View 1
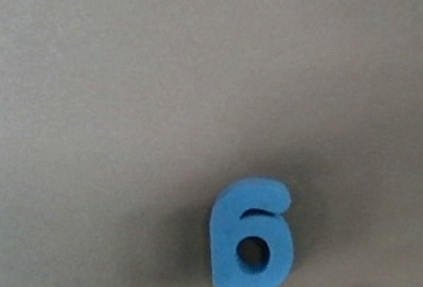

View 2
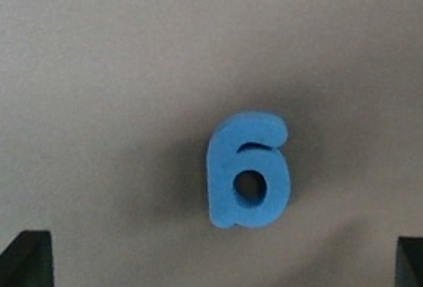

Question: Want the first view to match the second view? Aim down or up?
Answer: down

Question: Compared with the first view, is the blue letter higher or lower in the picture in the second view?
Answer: higher

